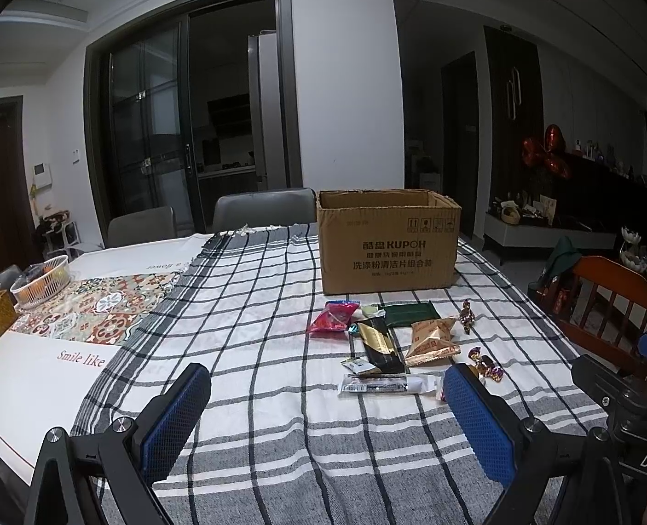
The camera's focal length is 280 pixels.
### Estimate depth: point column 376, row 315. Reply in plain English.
Relative to the camera, point column 376, row 315 sits at a depth of 16 in.

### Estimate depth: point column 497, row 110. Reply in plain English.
Relative to the camera, point column 497, row 110 sits at a depth of 77 in.

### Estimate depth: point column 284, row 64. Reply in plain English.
Relative to the camera, point column 284, row 64 sits at a depth of 51 in.

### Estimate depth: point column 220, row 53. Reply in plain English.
Relative to the camera, point column 220, row 53 sits at a depth of 107 in.

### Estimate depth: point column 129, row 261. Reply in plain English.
Relative to the camera, point column 129, row 261 sits at a depth of 29 in.

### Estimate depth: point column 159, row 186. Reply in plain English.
Relative to the camera, point column 159, row 186 sits at a depth of 65 in.

